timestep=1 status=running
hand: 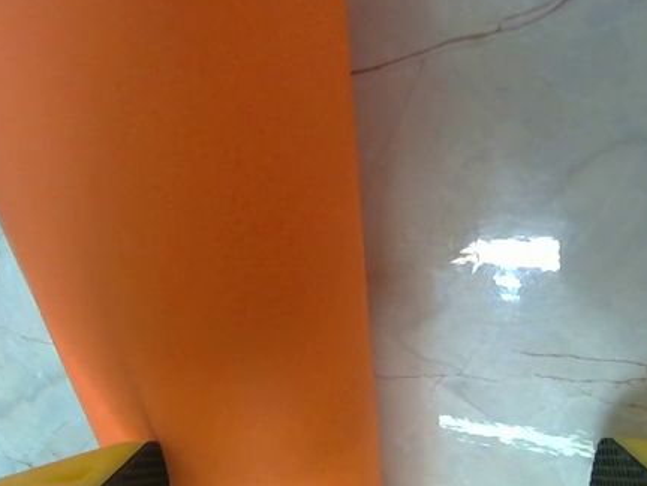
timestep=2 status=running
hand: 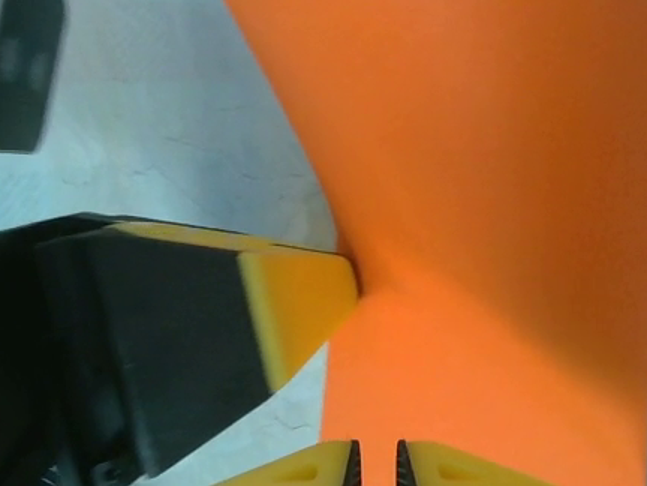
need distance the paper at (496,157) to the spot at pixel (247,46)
9.9 cm
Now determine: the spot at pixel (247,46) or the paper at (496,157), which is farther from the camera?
the spot at pixel (247,46)
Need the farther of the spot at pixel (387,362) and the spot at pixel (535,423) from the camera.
the spot at pixel (387,362)
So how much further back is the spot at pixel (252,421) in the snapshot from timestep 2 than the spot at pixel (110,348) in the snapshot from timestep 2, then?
9.9 cm
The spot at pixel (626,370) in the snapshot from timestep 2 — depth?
11.0 cm
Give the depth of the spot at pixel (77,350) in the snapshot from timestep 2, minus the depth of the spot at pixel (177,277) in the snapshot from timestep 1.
5.7 cm
